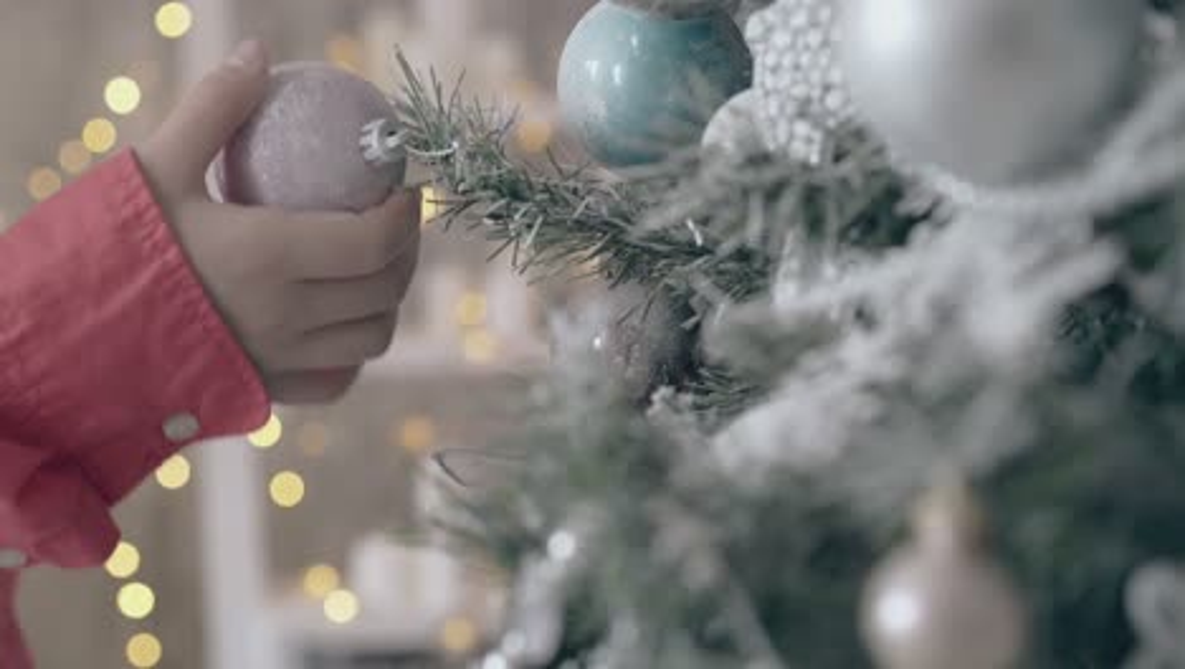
(1) Estimate depth: the pink glitter ornament ball at (310, 145). Measure in cm. Tell me briefly.
Solution: It's 77.9 centimetres away.
(2) How far does the pink glitter ornament ball at (310, 145) sit from point (13, 424), in cm? Tell me briefly.
Solution: roughly 14.8 centimetres
(3) Distance of point (712, 541) relative to point (41, 267), in cm? Tell me briefly.
Solution: Around 32.9 centimetres.
(4) How far is point (712, 541) from me, looking through this camera, in cm? Tell me briefly.
Solution: 56.7 centimetres from the camera.
(5) What's the camera depth reading for point (41, 267), in cm? Tell me briefly.
Solution: Somewhere near 80.8 centimetres.
